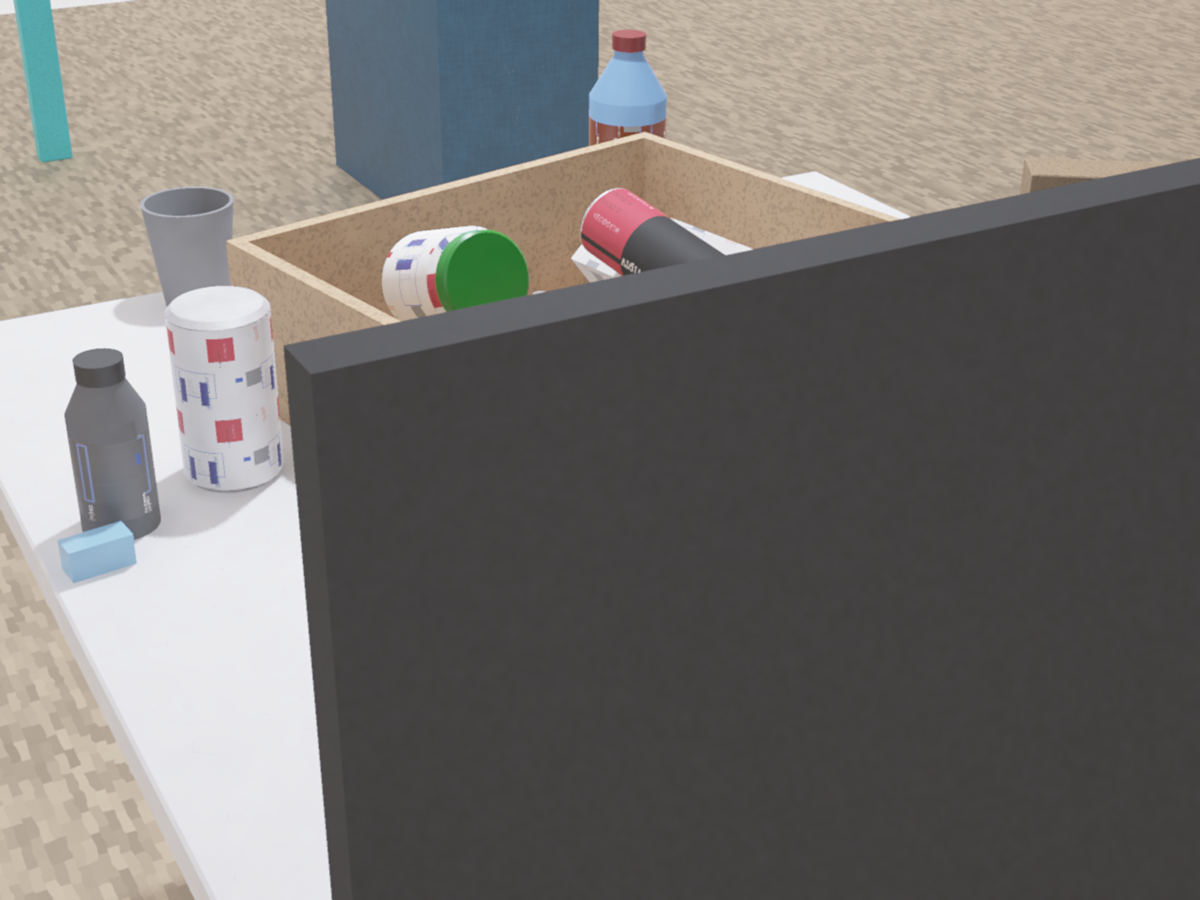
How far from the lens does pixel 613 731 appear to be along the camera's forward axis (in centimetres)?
52.4

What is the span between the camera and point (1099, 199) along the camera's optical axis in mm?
540

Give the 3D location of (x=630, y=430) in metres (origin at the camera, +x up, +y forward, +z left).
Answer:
(0.006, 0.476, -0.009)

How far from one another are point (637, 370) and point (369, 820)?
0.154 metres

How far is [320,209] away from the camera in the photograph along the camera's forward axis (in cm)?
359.4

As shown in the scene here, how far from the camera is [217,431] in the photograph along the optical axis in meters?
1.069

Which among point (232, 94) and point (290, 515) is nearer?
point (290, 515)

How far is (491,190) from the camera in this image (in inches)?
51.18

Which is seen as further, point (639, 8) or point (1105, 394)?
point (639, 8)

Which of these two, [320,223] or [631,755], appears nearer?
[631,755]

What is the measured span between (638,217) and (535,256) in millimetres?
204

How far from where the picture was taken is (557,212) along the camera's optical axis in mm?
1355

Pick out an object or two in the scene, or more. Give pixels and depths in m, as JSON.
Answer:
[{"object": "can", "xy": [225, 388], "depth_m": 1.056}, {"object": "bottle", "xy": [110, 446], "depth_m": 1.006}]

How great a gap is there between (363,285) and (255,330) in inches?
8.17

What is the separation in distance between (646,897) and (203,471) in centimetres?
60.4

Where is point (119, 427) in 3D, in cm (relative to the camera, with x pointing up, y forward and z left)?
(1.4, 100.4, 28.9)

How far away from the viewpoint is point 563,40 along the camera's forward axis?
10.925ft

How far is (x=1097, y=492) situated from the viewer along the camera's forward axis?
0.596 meters
